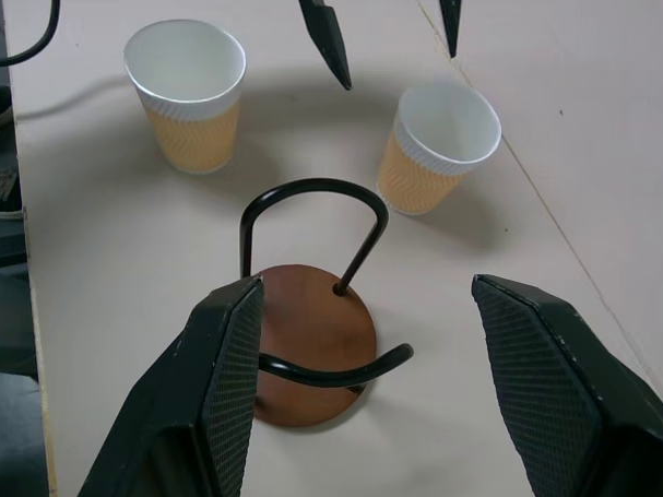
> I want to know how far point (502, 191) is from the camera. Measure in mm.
Its depth is about 383 mm.
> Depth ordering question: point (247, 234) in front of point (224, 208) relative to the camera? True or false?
true
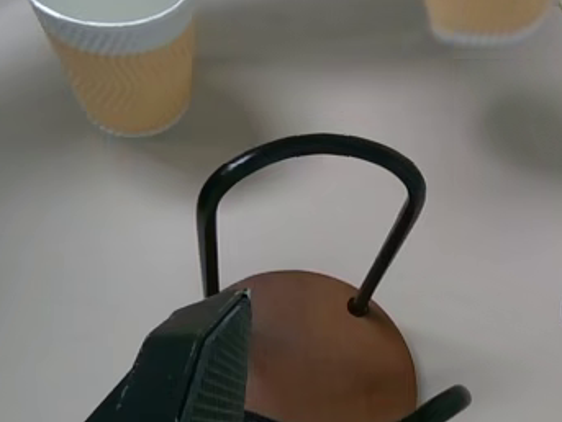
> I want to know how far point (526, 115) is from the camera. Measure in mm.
Its depth is about 365 mm.
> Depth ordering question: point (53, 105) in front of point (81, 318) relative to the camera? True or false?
false
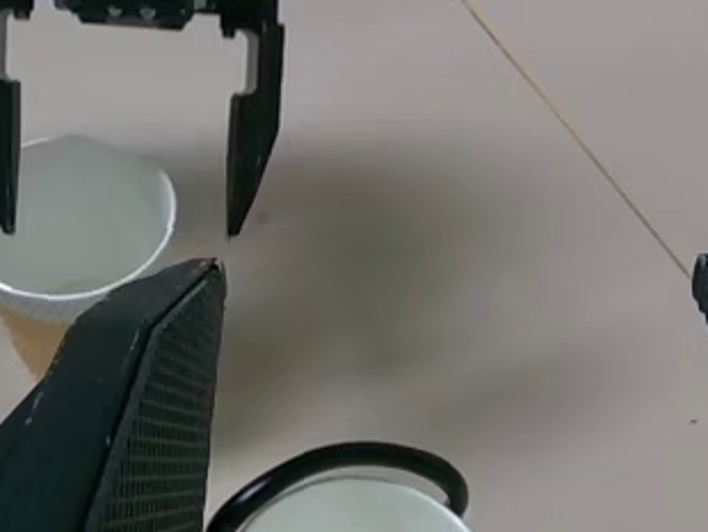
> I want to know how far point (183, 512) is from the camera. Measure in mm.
Its depth is about 85 mm.
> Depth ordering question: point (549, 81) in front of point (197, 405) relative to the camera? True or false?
false
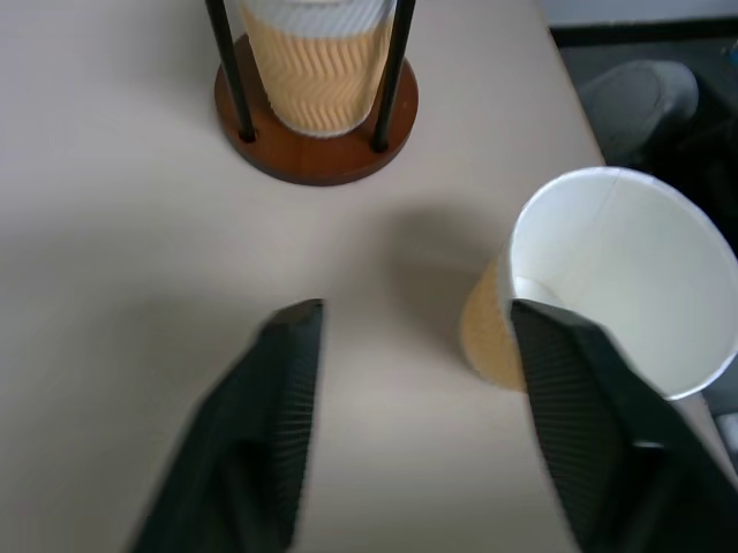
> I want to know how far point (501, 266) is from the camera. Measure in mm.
Its depth is about 154 mm.
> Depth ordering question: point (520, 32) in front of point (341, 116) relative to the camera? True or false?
false
